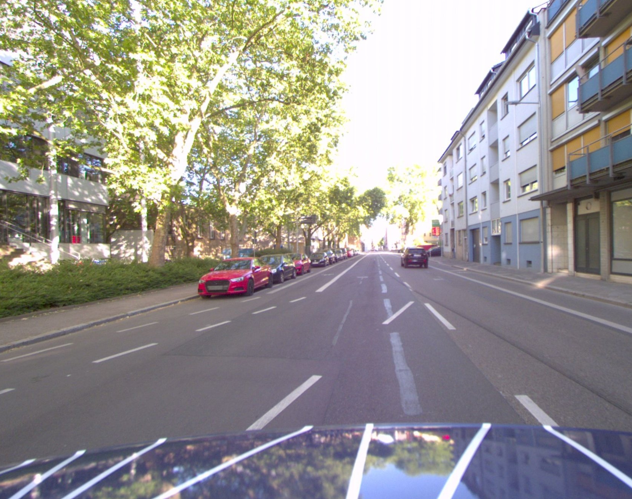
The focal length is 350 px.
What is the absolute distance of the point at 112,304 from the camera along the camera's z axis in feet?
41.1

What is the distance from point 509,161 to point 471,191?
930cm

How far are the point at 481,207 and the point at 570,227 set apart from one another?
13129 mm

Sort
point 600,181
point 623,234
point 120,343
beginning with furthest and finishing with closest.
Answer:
point 623,234, point 600,181, point 120,343

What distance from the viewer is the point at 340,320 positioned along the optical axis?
814 cm

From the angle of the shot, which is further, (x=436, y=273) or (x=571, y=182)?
(x=436, y=273)

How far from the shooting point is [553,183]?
49.6 feet

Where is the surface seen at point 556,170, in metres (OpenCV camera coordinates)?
(11.54, -3.79, 14.82)

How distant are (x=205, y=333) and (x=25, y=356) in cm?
296

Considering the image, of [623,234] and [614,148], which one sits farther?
[623,234]

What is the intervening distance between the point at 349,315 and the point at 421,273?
13.4m

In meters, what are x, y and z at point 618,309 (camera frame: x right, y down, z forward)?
(7.89, 1.57, 7.80)

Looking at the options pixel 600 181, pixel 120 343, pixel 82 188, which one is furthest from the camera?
pixel 82 188

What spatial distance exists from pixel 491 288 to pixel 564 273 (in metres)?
5.17

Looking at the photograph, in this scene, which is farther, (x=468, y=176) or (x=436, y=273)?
(x=468, y=176)

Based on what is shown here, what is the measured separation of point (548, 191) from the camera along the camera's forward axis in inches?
606

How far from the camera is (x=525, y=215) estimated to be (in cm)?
1810

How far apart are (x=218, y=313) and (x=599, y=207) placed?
1421cm

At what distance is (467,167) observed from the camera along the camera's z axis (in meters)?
30.3

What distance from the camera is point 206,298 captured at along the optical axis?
41.0 feet

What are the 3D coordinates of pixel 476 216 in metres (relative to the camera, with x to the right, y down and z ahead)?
(13.97, -2.84, 27.72)

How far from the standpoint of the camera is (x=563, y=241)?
15044mm

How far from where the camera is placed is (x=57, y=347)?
7.82 metres
